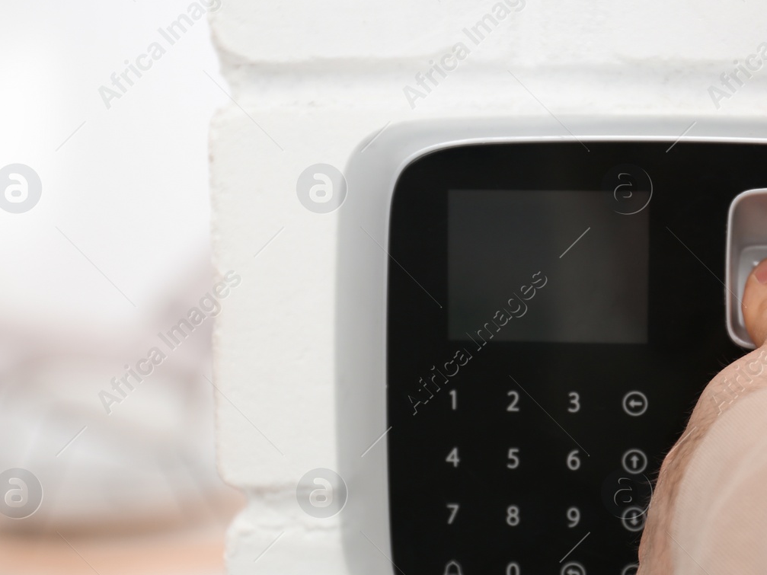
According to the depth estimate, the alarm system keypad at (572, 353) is 9 inches from the camera.
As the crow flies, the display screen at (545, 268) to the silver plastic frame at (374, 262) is 2 inches.
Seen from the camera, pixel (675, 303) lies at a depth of 9 inches.
